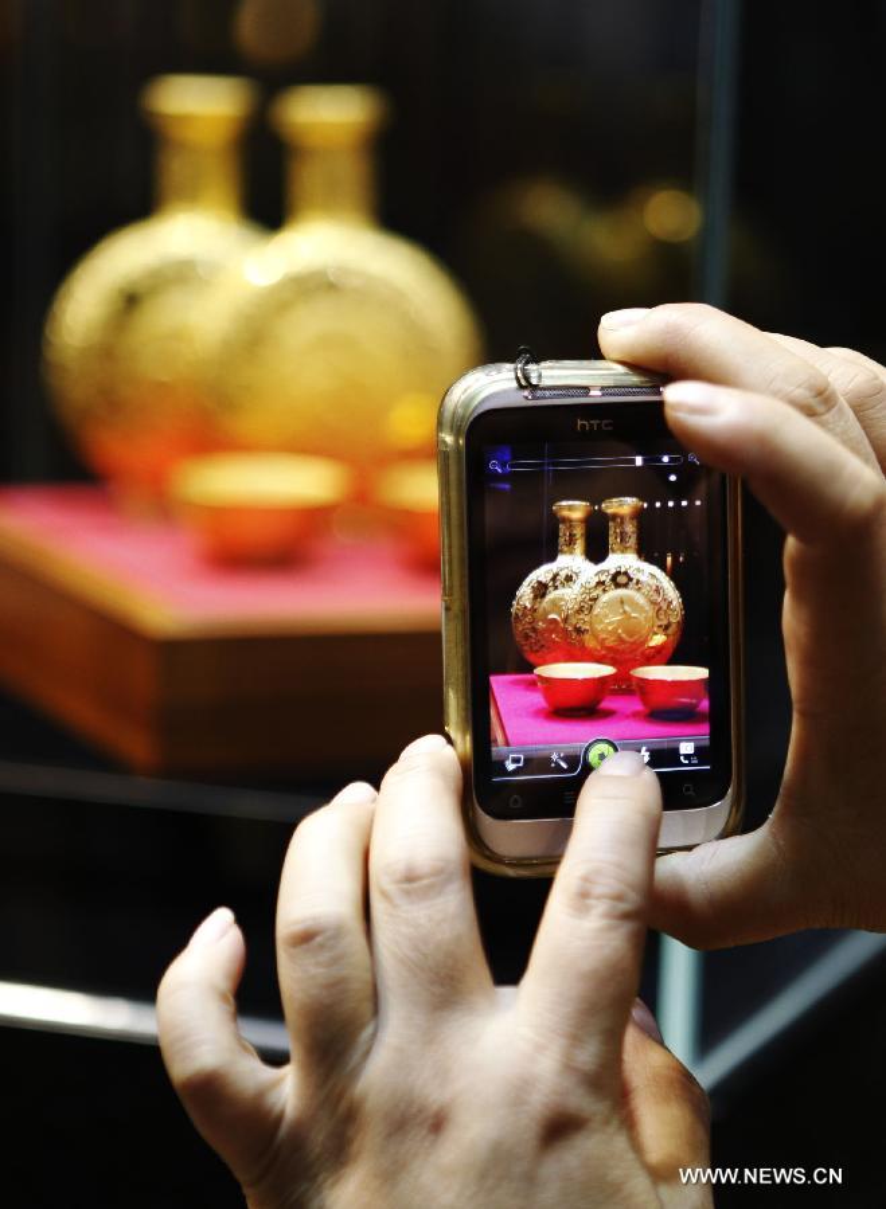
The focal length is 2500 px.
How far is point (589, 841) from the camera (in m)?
0.54
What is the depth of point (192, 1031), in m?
0.54
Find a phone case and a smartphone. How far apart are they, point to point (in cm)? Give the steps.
Phone case: at (457, 564), depth ~ 58.8 cm
Smartphone: at (584, 606), depth ~ 59.6 cm
Gap across the image ~ 3.2 cm
Depth gap = 59.6 - 58.8 = 0.8 cm
Straight-line distance = sqrt(gap across the image**2 + depth gap**2) = sqrt(3.2**2 + 0.8**2) = 3.3 cm
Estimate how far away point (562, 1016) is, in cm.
52.8
